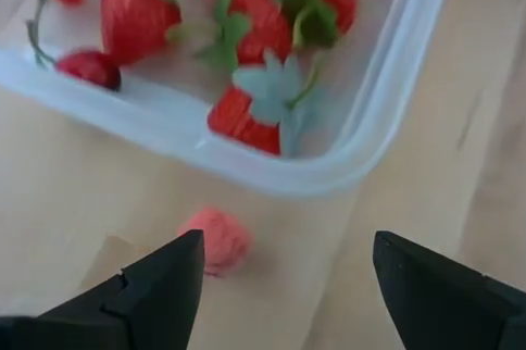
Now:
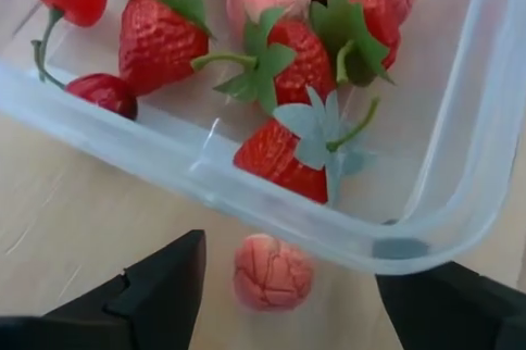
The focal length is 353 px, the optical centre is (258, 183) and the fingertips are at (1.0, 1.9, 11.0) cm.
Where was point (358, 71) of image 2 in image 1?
[318, 33]
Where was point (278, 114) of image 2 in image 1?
[236, 78]
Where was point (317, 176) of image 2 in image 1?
[272, 131]
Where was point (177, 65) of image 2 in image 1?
[153, 38]
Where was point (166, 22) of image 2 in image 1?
out of view
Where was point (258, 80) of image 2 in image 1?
[224, 47]
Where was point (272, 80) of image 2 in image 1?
[234, 47]
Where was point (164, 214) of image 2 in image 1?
[150, 174]
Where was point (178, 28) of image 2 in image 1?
[150, 4]
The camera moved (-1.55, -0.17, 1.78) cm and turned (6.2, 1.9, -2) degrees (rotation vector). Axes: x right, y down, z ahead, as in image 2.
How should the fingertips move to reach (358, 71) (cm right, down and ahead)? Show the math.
Same point in image 1: (318, 33)
Lens distortion: small
Without the rotation = (318, 33) rotated by (-6.2, -1.9, 2) degrees = (308, 79)
Shift in x = 308 − 358 = -50 px
Pixels from centre = 308 − 258 = 50 px
Depth = (focal length × move right − pixels from centre × move ahead) ÷ shift = (353 × (-1.55) − 50 × 1.78) ÷ (-50) = (-547.15 − 89) ÷ (-50) = -636.15 ÷ (-50) = 12.7 cm
Right of the camera = (x − centre x) × depth ÷ focal length = (358 − 258) × 12.7 ÷ 353 = 3.6 cm
Down from the camera = (y − centre y) × depth ÷ focal length = (71 − 183) × 12.7 ÷ 353 = -4.0 cm
From the fingertips = (right, down, depth) − fingertips = (3.6, -4.0, 12.7) − (1.0, 1.9, 11.0) = (2.6, -5.9, 1.7) cm
Between the fingers? no
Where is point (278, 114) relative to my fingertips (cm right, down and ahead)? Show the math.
Same point in image 1: (236, 78)
Lens distortion: small
Without the rotation = (236, 78) rotated by (-6.2, -1.9, 2) degrees = (228, 117)
Shift in x = 228 − 278 = -50 px
Pixels from centre = 228 − 258 = -30 px
Depth = (focal length × move right − pixels from centre × move ahead) ÷ shift = (353 × (-1.55) − (-30) × 1.78) ÷ (-50) = (-547.15 − (-53.4)) ÷ (-50) = -493.75 ÷ (-50) = 9.9 cm
Right of the camera = (x − centre x) × depth ÷ focal length = (278 − 258) × 9.9 ÷ 353 = 0.6 cm
Down from the camera = (y − centre y) × depth ÷ focal length = (114 − 183) × 9.9 ÷ 353 = -1.9 cm
From the fingertips = (right, down, depth) − fingertips = (0.6, -1.9, 9.9) − (1.0, 1.9, 11.0) = (-0.4, -3.8, -1.1) cm
Between the fingers? no
